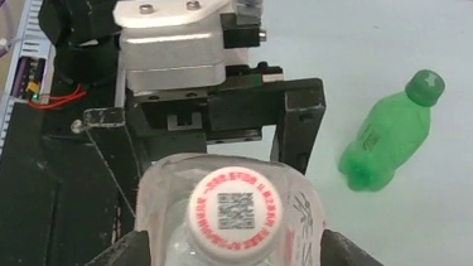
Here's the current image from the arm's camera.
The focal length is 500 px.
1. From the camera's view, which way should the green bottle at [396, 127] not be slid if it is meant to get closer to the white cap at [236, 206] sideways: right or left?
right
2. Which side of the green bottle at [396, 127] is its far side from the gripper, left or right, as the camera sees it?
right
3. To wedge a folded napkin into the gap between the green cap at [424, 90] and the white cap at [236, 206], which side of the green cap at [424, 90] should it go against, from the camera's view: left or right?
left
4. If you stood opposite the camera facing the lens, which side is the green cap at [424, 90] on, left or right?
left
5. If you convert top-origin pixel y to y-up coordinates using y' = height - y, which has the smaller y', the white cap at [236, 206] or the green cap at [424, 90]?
the white cap
